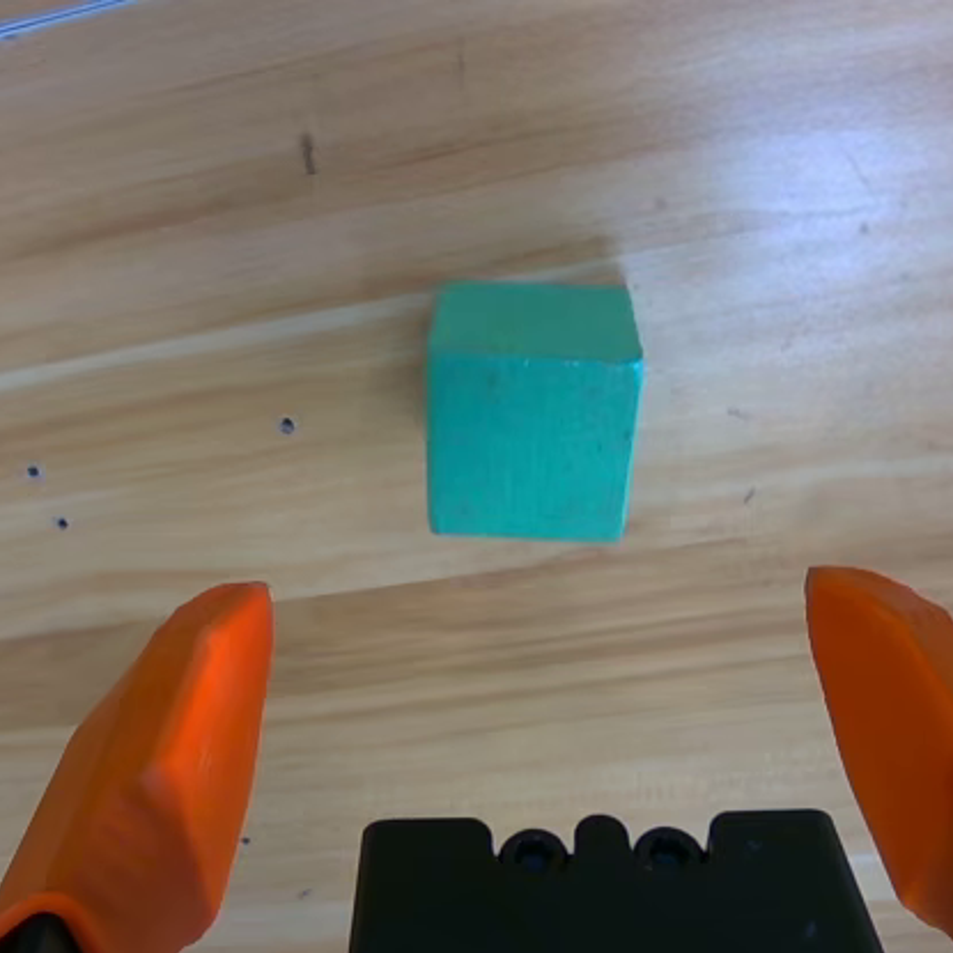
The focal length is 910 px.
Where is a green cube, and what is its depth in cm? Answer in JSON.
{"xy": [536, 366], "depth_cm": 16.4}
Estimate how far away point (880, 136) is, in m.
0.18
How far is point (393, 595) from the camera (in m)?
0.25
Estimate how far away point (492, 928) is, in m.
0.07
